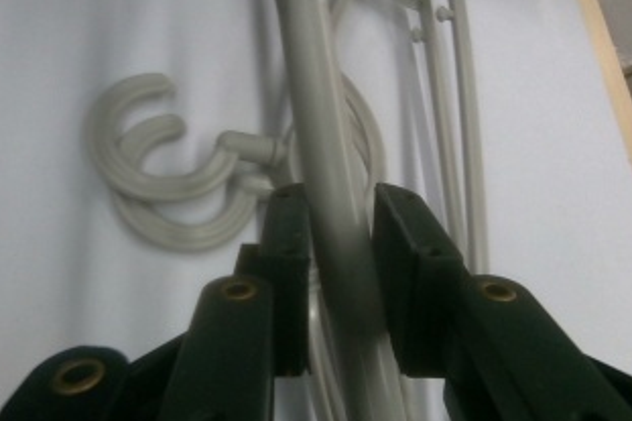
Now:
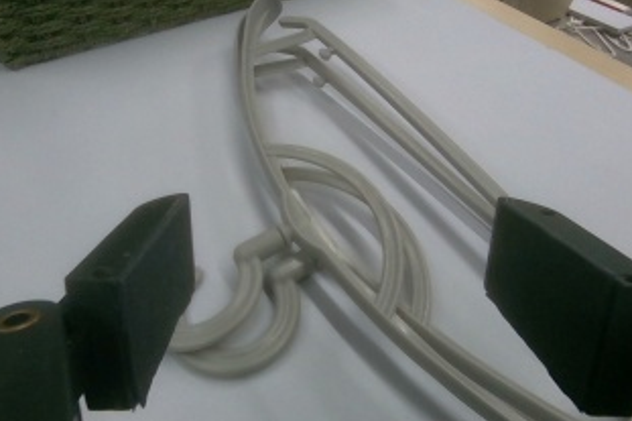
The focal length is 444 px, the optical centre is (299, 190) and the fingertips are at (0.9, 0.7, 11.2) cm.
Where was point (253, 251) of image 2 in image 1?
[238, 145]
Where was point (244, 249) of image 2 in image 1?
[232, 138]
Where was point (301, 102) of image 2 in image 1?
[386, 42]
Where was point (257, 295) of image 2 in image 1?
[216, 185]
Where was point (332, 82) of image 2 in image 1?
[427, 44]
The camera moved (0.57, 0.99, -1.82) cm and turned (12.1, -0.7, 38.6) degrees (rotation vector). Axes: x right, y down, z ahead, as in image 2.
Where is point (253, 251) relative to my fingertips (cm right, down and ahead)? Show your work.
Same point in image 1: (238, 145)
Lens distortion: small
With the camera's turn undone = (238, 145) rotated by (-12.1, 0.7, -38.6) degrees = (258, 279)
Shift in y = 279 - 251 = 28 px
Pixels from centre = 279 - 190 = 89 px
Depth = (focal length * move down - pixels from centre * move ahead) / shift = (444 * 0.99 - 89 * (-1.82)) / 28 = (439.56 - (-161.98)) / 28 = 601.54 / 28 = 21.5 cm
Right of the camera = (x - centre x) * depth / focal length = (253 - 299) * 21.5 / 444 = -2.2 cm
Down from the camera = (y - centre y) * depth / focal length = (251 - 190) * 21.5 / 444 = 3.0 cm
Offset = (right, down, depth) - fingertips = (-2.2, 3.0, 21.5) - (0.9, 0.7, 11.2) = (-3.1, 2.3, 10.3) cm
Between the fingers? no
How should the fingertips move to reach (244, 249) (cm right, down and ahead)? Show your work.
Same point in image 1: (232, 138)
Lens distortion: small
With the camera's turn undone = (232, 138) rotated by (-12.1, 0.7, -38.6) degrees = (249, 277)
Shift in y = 277 - 249 = 28 px
Pixels from centre = 277 - 190 = 87 px
Depth = (focal length * move down - pixels from centre * move ahead) / shift = (444 * 0.99 - 87 * (-1.82)) / 28 = (439.56 - (-158.34)) / 28 = 597.9 / 28 = 21.4 cm
Right of the camera = (x - centre x) * depth / focal length = (244 - 299) * 21.4 / 444 = -2.7 cm
Down from the camera = (y - centre y) * depth / focal length = (249 - 190) * 21.4 / 444 = 2.8 cm
Offset = (right, down, depth) - fingertips = (-2.7, 2.8, 21.4) - (0.9, 0.7, 11.2) = (-3.6, 2.1, 10.2) cm
Between the fingers? no
